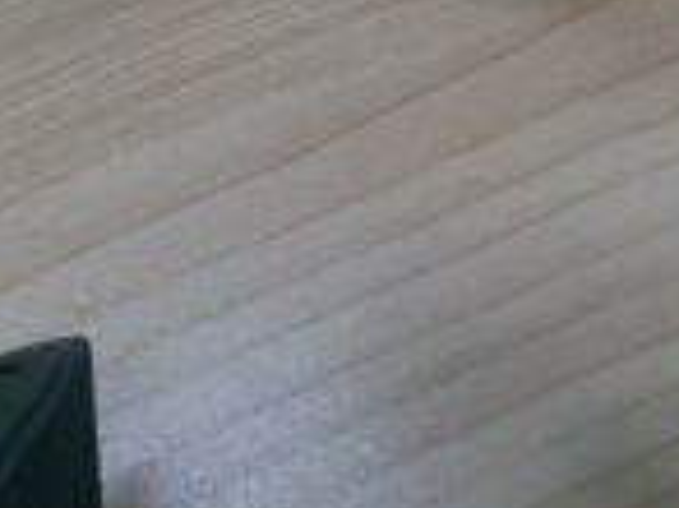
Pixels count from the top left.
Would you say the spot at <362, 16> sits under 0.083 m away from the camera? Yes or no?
No
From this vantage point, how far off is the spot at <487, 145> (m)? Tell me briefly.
The range from the camera to the spot at <487, 145> is 0.137 m.
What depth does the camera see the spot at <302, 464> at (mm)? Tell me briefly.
Seen from the camera, the spot at <302, 464> lies at a depth of 110 mm.
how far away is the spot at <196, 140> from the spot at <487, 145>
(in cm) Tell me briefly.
Measured point to point, the spot at <487, 145> and the spot at <196, 140> are 3.9 cm apart.
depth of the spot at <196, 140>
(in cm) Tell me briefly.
In this image, the depth of the spot at <196, 140> is roughly 13.5 cm.
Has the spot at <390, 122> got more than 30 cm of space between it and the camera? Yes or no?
No
